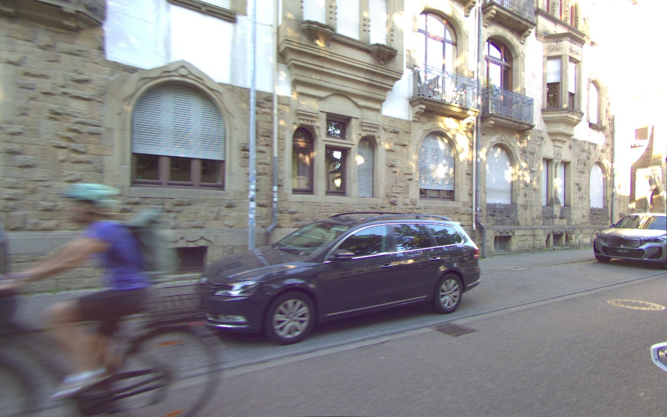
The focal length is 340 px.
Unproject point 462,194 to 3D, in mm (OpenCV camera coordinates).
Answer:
(4169, -535, 11313)

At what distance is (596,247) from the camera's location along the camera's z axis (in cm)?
1092

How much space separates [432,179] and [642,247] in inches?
247

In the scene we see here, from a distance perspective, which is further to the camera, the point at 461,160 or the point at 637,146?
the point at 637,146

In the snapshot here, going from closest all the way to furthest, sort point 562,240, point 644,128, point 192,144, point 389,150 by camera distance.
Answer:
point 192,144 → point 389,150 → point 562,240 → point 644,128

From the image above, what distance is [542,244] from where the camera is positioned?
13.7 meters

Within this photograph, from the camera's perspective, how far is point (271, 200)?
7780 mm

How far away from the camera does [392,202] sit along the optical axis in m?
9.75

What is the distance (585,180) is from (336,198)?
14.0 m

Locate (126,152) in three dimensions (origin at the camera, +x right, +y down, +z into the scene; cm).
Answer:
(-398, -107, 649)

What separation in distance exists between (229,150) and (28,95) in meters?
3.35

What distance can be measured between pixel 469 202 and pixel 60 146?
10806 millimetres

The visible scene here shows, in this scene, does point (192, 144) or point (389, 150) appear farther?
point (389, 150)

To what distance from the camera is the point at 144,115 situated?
6741 mm

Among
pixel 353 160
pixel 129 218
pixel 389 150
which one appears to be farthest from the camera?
pixel 389 150

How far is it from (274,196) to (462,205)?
6.56 metres

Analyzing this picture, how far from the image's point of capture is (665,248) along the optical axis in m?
10.1

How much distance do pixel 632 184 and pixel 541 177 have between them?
9888mm

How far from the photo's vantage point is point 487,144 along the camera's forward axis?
39.6 feet

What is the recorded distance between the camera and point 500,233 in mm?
12802

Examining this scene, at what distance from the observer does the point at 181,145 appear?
23.3 ft

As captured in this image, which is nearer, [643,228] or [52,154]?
[52,154]

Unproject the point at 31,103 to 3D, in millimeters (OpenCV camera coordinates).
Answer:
(-5058, -1723, 5674)
